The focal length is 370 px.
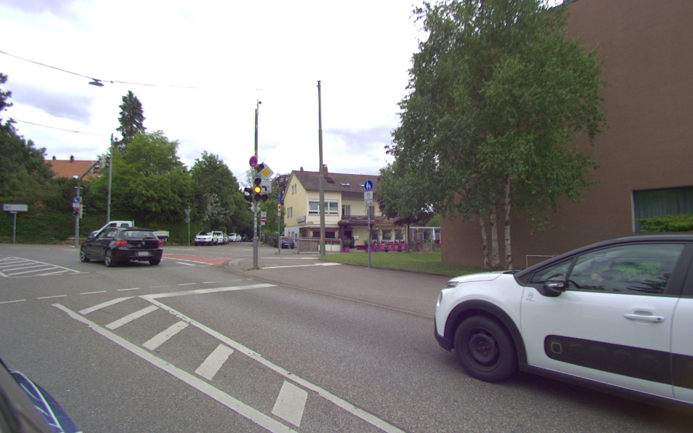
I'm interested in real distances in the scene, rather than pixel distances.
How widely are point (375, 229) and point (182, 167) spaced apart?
2458cm

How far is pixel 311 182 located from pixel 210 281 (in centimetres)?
3735

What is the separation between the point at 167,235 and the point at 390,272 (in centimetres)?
2740

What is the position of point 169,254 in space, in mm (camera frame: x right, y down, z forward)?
(-6341, 1321, 13281)

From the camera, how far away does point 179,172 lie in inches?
1500

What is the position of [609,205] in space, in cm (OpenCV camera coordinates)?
(921, -36, 1326)

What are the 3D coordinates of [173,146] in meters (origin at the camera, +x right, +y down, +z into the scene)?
(-17.93, -7.04, 38.59)

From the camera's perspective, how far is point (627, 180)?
12895mm

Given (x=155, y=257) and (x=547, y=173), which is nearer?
(x=547, y=173)

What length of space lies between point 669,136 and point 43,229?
41.2 m

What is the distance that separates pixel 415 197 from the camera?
37.0 feet

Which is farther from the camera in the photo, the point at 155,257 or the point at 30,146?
the point at 30,146

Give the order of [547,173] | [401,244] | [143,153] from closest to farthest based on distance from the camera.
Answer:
[547,173]
[143,153]
[401,244]

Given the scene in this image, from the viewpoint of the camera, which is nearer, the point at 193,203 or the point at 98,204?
the point at 98,204

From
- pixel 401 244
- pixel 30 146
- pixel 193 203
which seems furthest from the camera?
pixel 30 146

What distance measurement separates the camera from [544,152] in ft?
32.6

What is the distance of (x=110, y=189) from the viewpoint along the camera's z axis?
112 feet

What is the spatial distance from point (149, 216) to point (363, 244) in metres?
25.2

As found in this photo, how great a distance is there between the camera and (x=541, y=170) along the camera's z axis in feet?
32.1

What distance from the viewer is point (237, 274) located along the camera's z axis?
12443 millimetres

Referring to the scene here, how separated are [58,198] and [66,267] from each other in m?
24.3

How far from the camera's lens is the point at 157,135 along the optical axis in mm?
40291

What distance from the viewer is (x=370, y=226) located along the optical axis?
4721 cm
